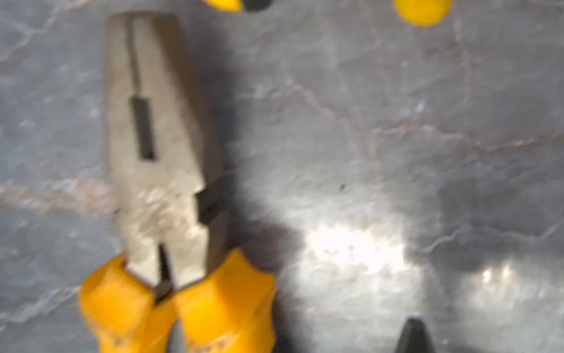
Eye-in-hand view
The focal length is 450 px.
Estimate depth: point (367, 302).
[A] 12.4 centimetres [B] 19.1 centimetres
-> [A] 12.4 centimetres
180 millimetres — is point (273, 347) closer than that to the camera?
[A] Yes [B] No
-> [A] Yes
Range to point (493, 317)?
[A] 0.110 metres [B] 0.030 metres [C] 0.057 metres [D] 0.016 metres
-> [A] 0.110 metres
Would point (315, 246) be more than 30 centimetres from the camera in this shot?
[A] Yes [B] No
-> [B] No
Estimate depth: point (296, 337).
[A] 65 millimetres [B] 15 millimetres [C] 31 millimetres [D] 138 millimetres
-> [D] 138 millimetres
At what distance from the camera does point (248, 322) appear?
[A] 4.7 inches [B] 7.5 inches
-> [A] 4.7 inches
